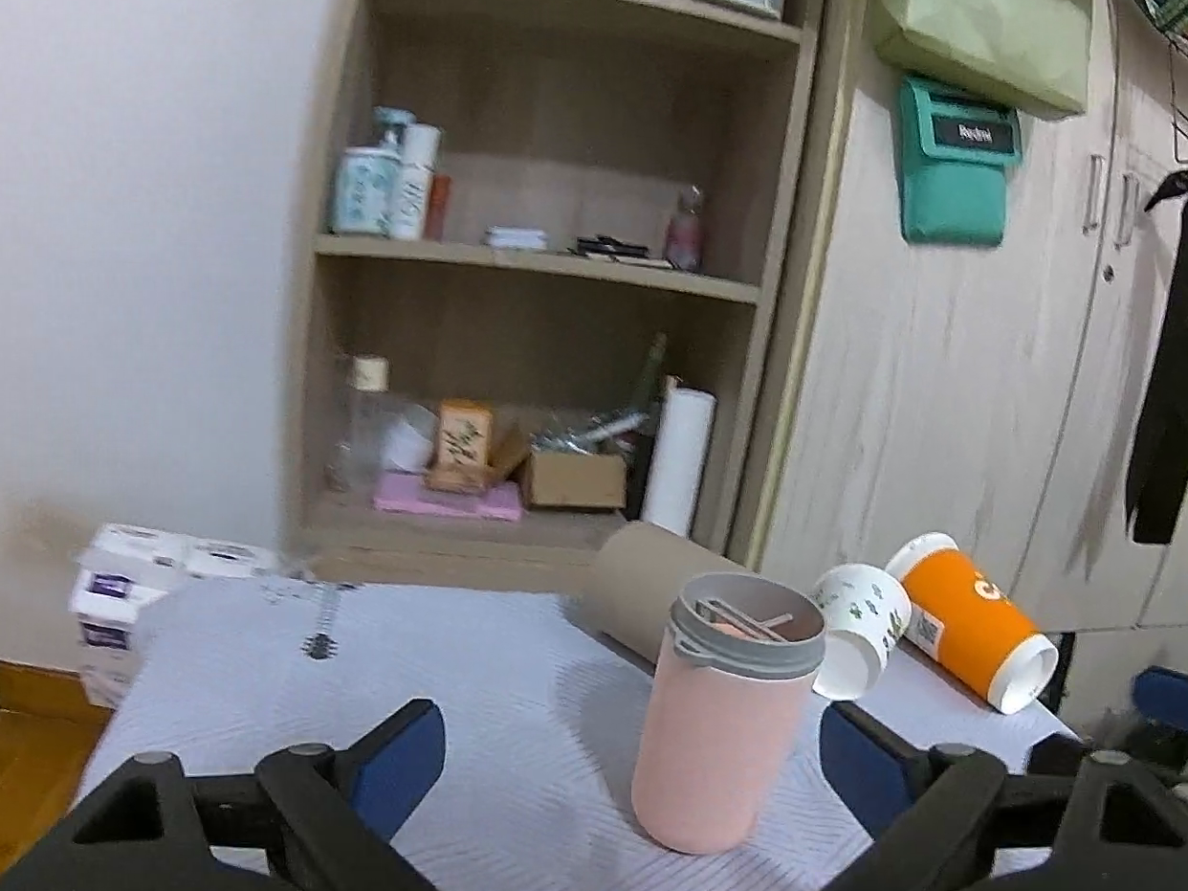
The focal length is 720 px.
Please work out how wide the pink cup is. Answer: About 0.059 metres
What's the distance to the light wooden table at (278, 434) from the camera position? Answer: Not in this picture
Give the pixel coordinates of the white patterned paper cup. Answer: (860, 627)
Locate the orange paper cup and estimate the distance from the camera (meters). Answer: (971, 624), 0.457 metres
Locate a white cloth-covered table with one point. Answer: (425, 660)
